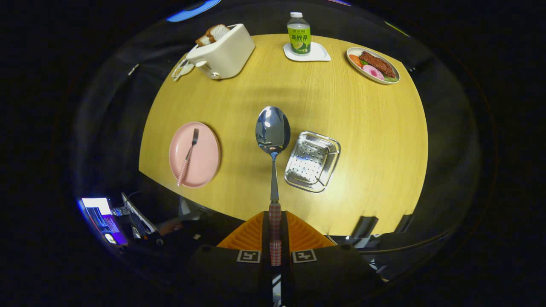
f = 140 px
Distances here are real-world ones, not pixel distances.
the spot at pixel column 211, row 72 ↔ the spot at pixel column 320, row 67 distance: 0.326 meters.
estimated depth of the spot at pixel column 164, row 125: 0.408 meters.
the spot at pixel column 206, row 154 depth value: 0.360 meters.
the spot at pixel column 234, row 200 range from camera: 0.347 meters.
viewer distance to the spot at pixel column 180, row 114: 0.396 meters.
